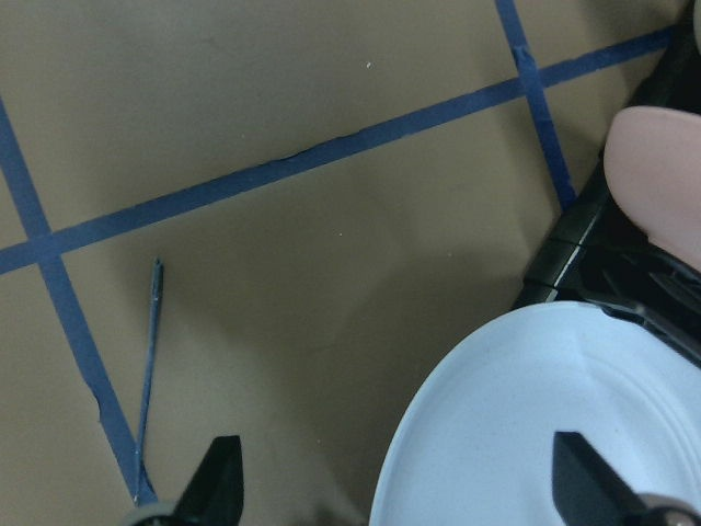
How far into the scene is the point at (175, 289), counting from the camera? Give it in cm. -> approx. 21.9 centimeters
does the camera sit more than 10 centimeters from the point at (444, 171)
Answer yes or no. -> yes
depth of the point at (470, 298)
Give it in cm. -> approx. 24.4 centimeters
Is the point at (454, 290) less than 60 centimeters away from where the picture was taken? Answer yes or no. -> yes
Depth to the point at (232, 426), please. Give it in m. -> approx. 0.224 meters
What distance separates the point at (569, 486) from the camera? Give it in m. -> approx. 0.134 meters
